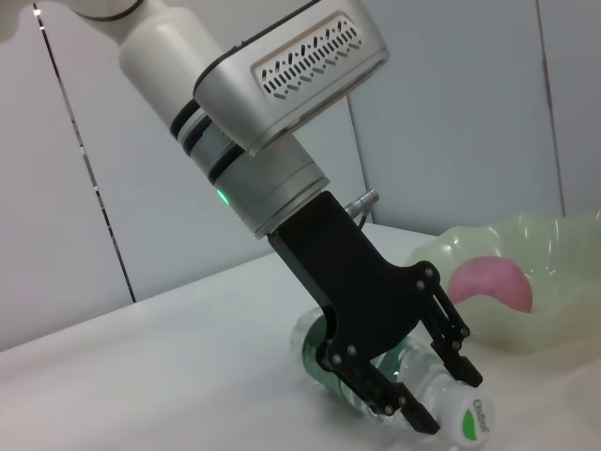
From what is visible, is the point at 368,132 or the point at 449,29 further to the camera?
the point at 368,132

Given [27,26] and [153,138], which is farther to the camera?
[153,138]

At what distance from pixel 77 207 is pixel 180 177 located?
0.145 metres

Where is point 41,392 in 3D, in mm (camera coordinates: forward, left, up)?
(589, 272, -170)

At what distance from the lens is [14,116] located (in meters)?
0.723

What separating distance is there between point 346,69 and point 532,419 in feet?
0.839

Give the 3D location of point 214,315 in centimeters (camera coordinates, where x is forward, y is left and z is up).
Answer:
(69.3, 11.2, -10.8)

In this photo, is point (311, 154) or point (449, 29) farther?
point (311, 154)

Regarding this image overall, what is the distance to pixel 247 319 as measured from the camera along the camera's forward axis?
65.2 cm

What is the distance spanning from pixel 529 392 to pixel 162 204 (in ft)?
1.893

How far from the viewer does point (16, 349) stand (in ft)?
2.421

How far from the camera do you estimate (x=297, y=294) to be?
697 mm

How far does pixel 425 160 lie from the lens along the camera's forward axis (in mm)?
803

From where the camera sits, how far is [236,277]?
818mm

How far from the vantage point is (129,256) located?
32.01 inches

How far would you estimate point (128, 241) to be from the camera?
0.809 meters

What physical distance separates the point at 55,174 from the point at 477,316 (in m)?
0.574

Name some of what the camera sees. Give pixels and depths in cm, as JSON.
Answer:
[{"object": "pink peach", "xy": [487, 283], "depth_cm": 46.5}]
